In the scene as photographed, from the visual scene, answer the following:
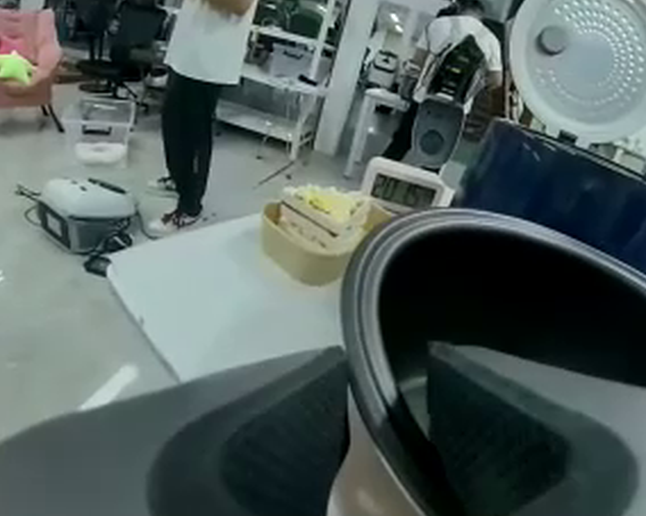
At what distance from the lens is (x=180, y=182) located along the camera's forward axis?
146.1cm

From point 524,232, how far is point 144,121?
3325mm

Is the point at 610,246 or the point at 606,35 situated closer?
the point at 610,246

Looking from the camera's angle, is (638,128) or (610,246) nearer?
(610,246)

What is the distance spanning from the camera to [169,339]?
258mm

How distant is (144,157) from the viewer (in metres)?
2.196

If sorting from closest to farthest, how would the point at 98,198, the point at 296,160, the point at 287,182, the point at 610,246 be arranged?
1. the point at 610,246
2. the point at 98,198
3. the point at 287,182
4. the point at 296,160

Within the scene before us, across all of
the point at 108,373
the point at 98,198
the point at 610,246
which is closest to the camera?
the point at 610,246

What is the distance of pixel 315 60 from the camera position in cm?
236.2

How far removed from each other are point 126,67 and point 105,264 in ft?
7.194

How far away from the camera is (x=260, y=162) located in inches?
102.42

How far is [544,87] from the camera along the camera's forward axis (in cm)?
39.2

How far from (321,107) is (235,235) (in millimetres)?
2979

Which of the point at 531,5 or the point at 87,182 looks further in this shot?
the point at 87,182

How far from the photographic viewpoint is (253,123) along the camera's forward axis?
287.6 centimetres

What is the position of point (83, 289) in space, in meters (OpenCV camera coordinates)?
(-0.890, 0.148, 1.204)

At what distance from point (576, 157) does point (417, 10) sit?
21.090 feet

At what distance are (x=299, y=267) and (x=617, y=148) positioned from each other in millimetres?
4594

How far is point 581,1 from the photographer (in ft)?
1.037

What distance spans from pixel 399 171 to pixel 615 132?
0.353 metres

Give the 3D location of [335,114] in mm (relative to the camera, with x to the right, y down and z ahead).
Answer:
(91, -1298, 2942)

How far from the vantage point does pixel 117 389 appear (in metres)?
0.967

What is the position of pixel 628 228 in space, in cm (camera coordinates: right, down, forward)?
(26.2, -1.3, 22.8)
